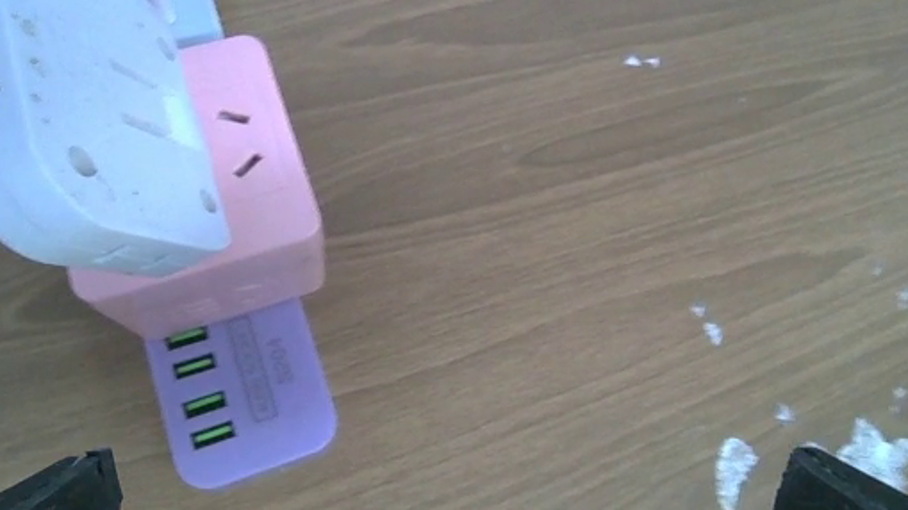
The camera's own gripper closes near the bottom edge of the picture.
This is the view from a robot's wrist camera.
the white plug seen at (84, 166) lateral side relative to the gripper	left
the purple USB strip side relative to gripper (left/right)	left
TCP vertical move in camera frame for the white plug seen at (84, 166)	up
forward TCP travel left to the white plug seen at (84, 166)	4.3 centimeters
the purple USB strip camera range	21.3 centimeters
